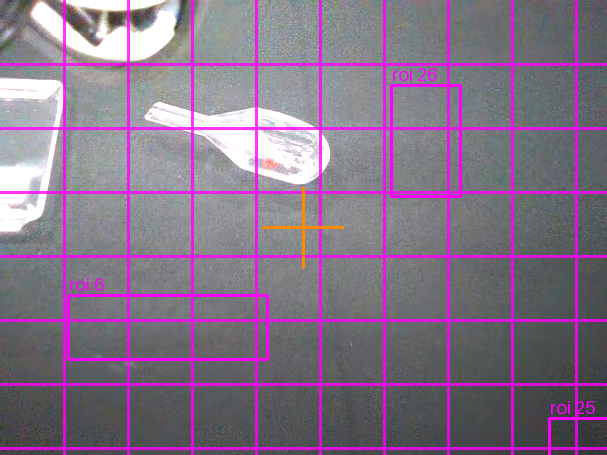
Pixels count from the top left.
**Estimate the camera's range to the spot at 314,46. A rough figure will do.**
About 16 inches.

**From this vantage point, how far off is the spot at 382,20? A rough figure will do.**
About 17 inches.

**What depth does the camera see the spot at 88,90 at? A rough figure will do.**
About 14 inches.

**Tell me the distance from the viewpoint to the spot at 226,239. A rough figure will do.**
About 12 inches.

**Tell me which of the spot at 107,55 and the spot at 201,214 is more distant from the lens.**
The spot at 107,55.

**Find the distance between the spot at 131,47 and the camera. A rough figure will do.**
About 15 inches.

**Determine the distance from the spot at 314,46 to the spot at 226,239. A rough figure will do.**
About 7 inches.

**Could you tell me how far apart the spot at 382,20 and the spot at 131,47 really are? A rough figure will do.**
About 7 inches.

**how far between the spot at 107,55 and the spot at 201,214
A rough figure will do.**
About 5 inches.

